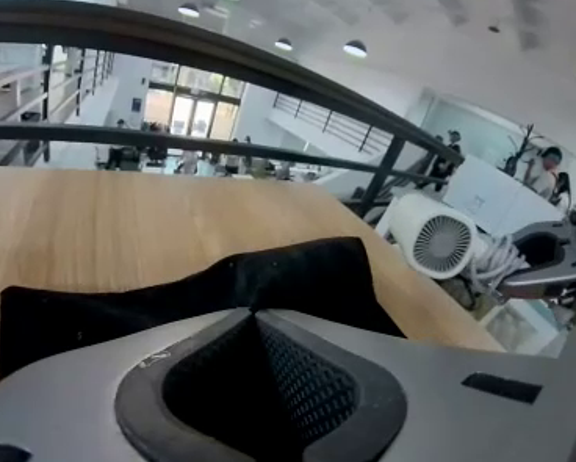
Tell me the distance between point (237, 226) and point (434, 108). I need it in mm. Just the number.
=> 7056
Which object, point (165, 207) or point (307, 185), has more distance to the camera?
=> point (307, 185)
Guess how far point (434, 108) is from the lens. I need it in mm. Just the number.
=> 5326
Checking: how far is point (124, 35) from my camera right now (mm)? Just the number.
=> 252
